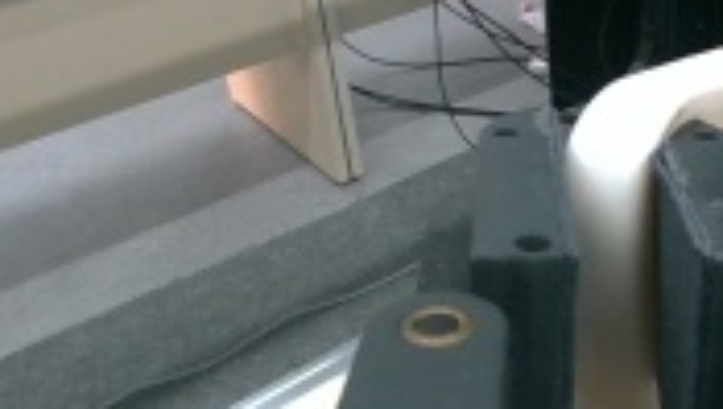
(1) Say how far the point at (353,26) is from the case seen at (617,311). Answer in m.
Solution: about 1.766m
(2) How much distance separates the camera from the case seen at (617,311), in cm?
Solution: about 9.3cm
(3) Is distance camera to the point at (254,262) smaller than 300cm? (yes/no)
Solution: yes
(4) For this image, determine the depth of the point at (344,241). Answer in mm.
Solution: about 1807mm
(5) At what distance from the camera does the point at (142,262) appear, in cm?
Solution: about 187.7cm
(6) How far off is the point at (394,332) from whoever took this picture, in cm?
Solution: about 7.2cm
